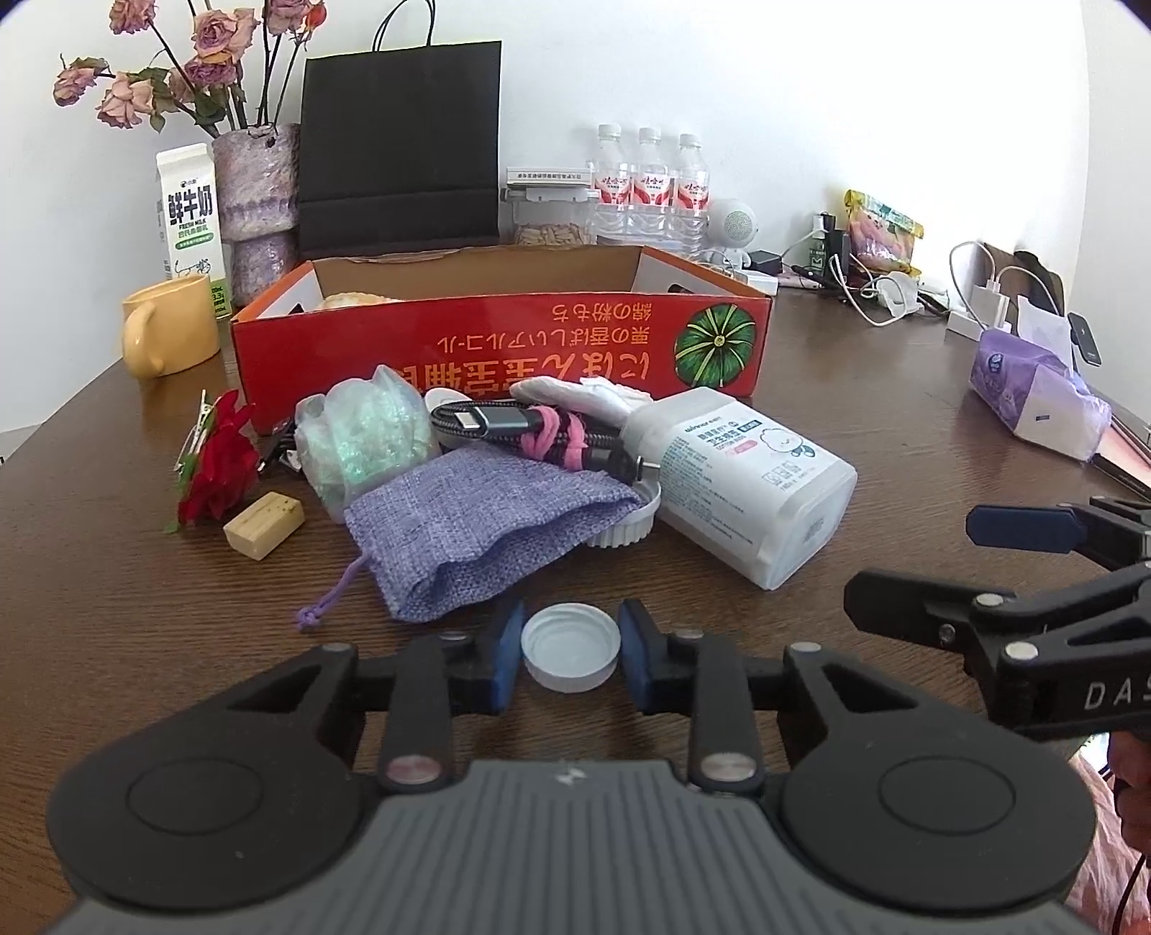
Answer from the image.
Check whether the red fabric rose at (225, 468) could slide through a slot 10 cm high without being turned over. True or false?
True

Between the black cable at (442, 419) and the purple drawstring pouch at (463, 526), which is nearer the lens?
That would be the purple drawstring pouch.

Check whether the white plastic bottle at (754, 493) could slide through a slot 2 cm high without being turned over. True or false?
False

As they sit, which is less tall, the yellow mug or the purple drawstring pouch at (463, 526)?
It's the purple drawstring pouch.

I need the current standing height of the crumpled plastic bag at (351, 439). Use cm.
I'd say 6 cm.

